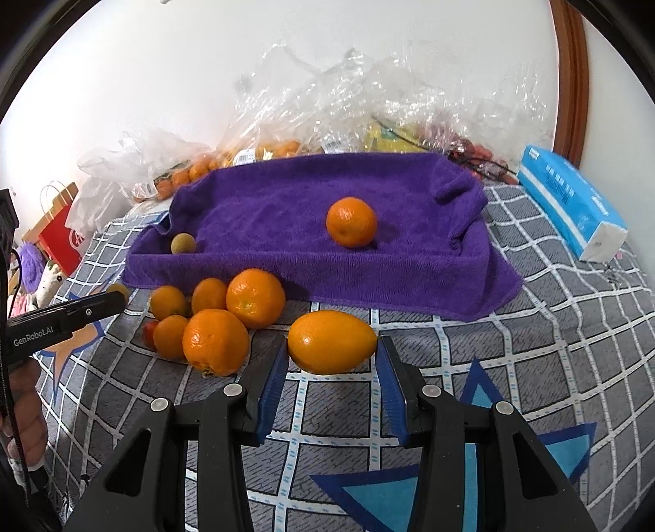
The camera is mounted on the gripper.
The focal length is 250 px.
1. distance from camera to the oval orange-yellow citrus at [333, 342]?
4.2 inches
2. How far does the small fruit at [183, 244] lie from the point of view of this shot?
8.9 inches
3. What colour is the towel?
Purple
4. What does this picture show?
A black two-fingered gripper reaches toward citrus fruits and a folded towel on a cloth-covered table.
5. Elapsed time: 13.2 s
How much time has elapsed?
The elapsed time is 13.2 s.
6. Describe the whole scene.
A table covered with a grey and white checked cloth holds a towel, with one orange and a small round fruit resting on it. More citrus fruits sit in front of the towel, close to a black gripper with blue pads on its fingers. Clear plastic bags of fruit, a blue and white box and a red bag are farther back, and part of a hand shows at the left edge.
